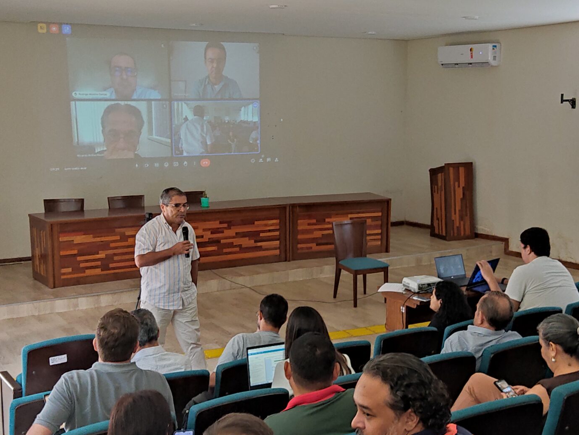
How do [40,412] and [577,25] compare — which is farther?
[577,25]

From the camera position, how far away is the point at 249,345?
12.9 feet

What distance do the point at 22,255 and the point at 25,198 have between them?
763 mm

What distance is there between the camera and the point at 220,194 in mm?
11033

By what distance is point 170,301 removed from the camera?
17.3 feet

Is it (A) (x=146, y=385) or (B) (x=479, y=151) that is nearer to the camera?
(A) (x=146, y=385)

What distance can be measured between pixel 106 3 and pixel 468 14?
418cm

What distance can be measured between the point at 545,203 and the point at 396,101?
135 inches

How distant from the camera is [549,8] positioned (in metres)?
8.19

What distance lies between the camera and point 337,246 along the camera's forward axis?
27.5 ft

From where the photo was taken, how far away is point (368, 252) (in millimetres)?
10112

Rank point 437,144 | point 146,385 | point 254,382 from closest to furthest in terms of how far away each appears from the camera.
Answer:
point 146,385, point 254,382, point 437,144

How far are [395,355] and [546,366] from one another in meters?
1.93

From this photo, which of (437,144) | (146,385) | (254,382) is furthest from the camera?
(437,144)

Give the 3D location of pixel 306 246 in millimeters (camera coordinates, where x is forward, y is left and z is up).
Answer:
(9911, -239, -394)

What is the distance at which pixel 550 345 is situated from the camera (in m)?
2.96

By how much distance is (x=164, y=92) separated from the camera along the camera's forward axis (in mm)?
10447

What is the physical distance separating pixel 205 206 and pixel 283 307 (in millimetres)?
5513

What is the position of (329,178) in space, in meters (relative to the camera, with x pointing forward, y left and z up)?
(11.92, -0.65, 0.64)

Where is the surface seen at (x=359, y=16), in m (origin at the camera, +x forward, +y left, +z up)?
(9.03, -0.86, 2.47)

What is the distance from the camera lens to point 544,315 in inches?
167

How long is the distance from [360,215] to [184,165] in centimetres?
268
